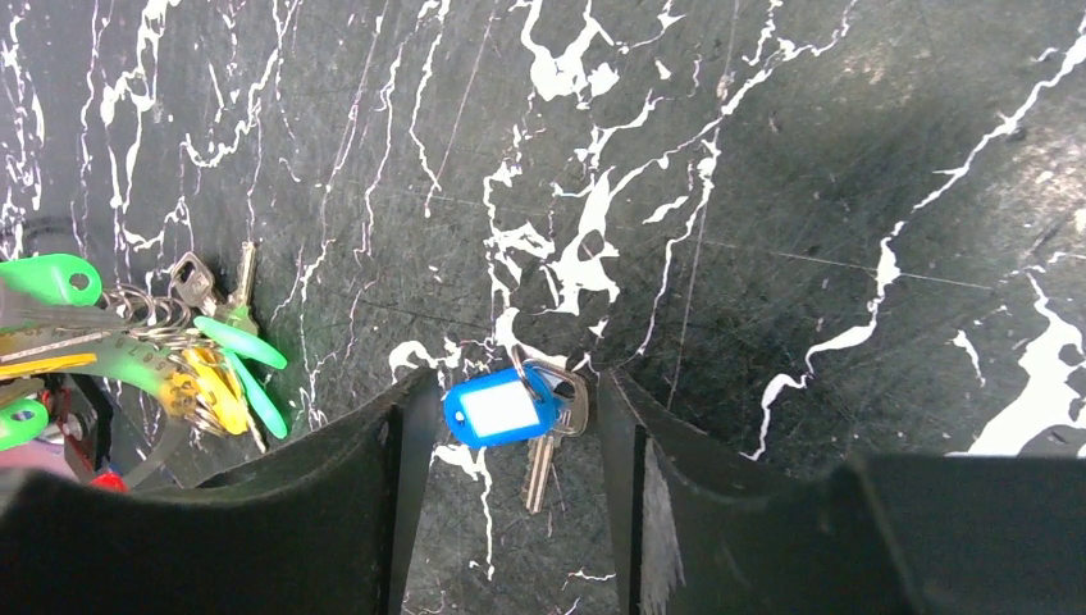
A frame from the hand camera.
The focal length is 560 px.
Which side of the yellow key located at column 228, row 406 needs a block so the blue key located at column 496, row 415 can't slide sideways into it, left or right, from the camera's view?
Right.
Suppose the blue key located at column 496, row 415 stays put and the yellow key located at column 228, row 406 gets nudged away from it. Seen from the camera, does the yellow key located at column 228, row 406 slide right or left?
Left.
